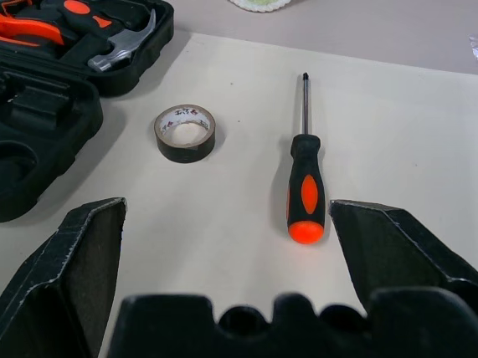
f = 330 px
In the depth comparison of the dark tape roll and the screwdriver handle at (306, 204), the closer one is the screwdriver handle.
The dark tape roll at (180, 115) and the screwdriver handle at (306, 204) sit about five inches from each other.
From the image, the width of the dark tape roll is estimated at two inches.
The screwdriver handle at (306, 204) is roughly one inch across.
